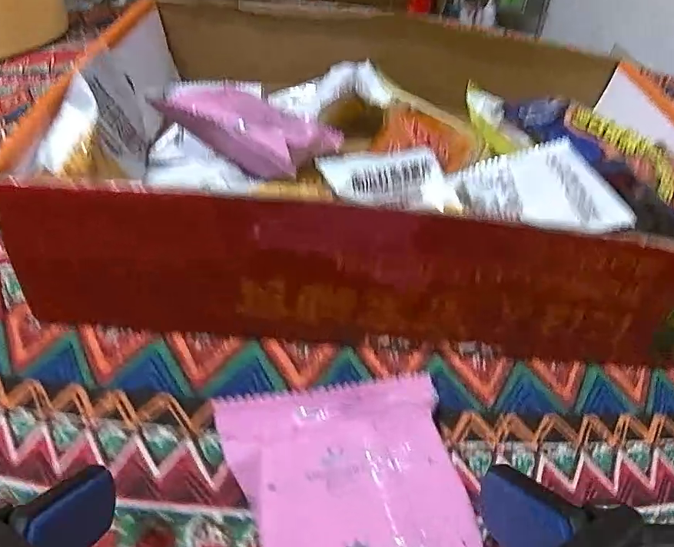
### distance camera point (605, 38)
Answer in millimetres.
1414 mm

### What's the depth of the red cardboard box @ (386, 285) in this frame? Answer in millimetres.
193 mm

### Find the depth of the pink snack packet @ (355, 500). Answer in millimetres.
149 mm

### Farther one, point (199, 259) or point (295, 82)?
point (295, 82)

### Tell me how far into the scene point (499, 210) sits, measured from the camera. Answer in millimetres.
213 mm

